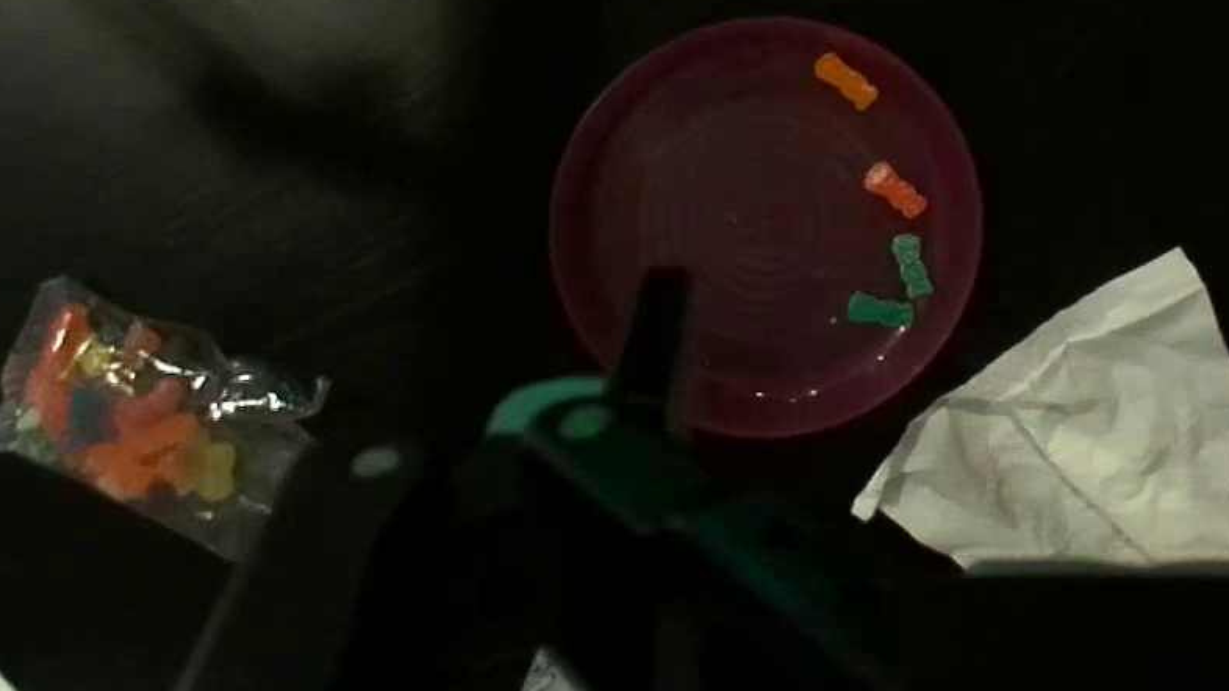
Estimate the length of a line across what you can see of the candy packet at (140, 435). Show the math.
Real size ≈ 8.5 cm
Endpoints: (111, 501), (189, 327)
Apparent size = √((189 - 111)² + (501 - 327)²) = 191 px
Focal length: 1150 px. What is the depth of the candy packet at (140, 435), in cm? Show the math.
Distance = focal length · real size / apparent size = 1150 · 8.5 / 191 = 51.2 cm
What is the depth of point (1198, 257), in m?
0.526
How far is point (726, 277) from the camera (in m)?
0.509
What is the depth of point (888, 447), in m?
0.532
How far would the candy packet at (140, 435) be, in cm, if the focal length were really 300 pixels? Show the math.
Distance = focal length · real size / apparent size = 300 · 8.5 / 191 = 13.4 cm
